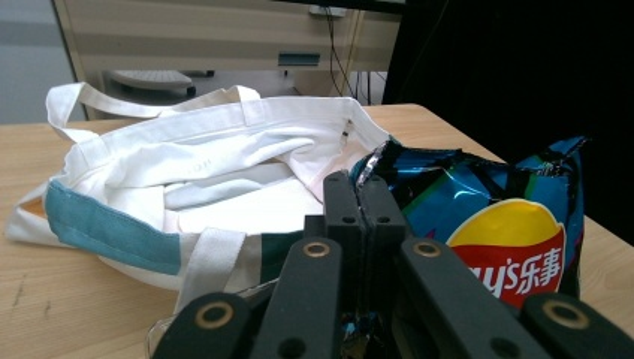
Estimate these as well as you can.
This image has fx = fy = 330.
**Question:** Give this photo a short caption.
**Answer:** Gripper between tote bag and snack packet

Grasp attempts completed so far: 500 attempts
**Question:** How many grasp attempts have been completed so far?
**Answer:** So far, 500 attempts have been completed.

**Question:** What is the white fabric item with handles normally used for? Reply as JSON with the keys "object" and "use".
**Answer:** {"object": "tote bag", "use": "carrying shopping or personal items"}

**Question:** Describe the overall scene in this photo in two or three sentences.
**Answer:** A white fabric tote bag with teal patches lies open on a light wooden table, next to a shiny blue Lay's packet. The dark jaws of a gripper reach in from the bottom of the view. Behind the table are a pale panel, some hanging cables and a large dark area on the right.

**Question:** Which one is more in the foreground, the chip bag at (507, 240) or point (310, 193)?
**Answer:** Depth-wise, of the chip bag at (507, 240) and point (310, 193), the nearer is the chip bag at (507, 240).

